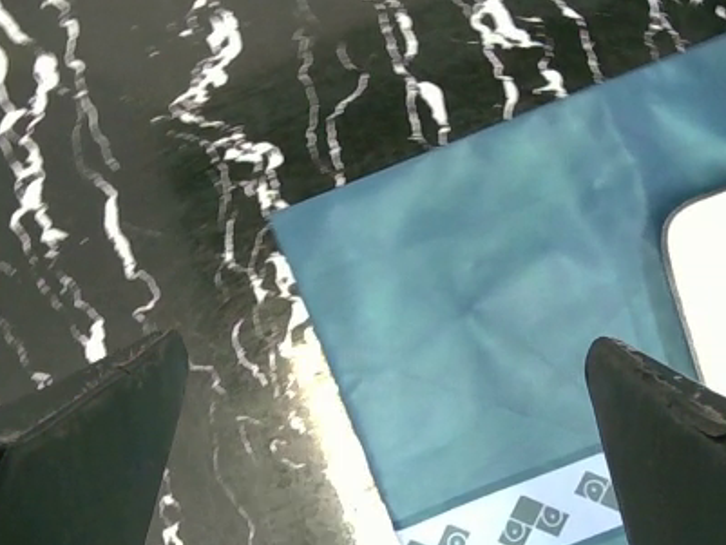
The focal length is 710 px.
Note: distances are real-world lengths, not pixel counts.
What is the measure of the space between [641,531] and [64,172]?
385 millimetres

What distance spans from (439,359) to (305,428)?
87mm

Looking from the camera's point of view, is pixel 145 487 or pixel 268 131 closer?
pixel 145 487

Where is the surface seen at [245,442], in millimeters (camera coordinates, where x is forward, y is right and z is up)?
(415, -68, -99)

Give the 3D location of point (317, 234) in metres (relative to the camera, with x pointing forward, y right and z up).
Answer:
(0.407, -0.026, 0.022)

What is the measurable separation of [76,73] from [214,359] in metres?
0.185

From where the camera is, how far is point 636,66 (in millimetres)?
395

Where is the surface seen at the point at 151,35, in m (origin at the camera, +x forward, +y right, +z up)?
(0.412, -0.123, 0.138)

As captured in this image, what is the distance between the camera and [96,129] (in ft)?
1.361

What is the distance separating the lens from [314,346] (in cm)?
41.1

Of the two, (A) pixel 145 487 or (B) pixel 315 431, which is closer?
(A) pixel 145 487

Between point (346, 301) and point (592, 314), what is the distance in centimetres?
14.1

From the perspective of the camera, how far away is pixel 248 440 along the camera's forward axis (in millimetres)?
415

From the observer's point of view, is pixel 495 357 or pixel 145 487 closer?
pixel 145 487

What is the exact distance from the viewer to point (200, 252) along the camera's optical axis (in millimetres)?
413

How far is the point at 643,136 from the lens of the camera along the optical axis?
0.393m

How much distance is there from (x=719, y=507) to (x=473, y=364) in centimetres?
31.5

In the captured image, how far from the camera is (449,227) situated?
0.402 m

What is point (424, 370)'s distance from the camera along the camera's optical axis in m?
0.406

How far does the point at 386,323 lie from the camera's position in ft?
1.332

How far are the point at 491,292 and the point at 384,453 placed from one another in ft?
0.365
